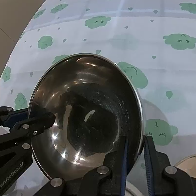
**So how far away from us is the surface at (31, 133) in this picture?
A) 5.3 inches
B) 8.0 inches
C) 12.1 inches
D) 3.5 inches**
A)

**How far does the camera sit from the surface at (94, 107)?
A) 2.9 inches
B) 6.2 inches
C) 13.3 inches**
B)

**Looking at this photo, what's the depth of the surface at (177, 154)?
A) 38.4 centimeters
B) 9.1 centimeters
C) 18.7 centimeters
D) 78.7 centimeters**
C)

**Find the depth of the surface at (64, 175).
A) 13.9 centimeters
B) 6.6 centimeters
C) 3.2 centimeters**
A)

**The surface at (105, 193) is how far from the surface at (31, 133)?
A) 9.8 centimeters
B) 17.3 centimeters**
A)

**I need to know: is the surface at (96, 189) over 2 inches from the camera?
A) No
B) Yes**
B)

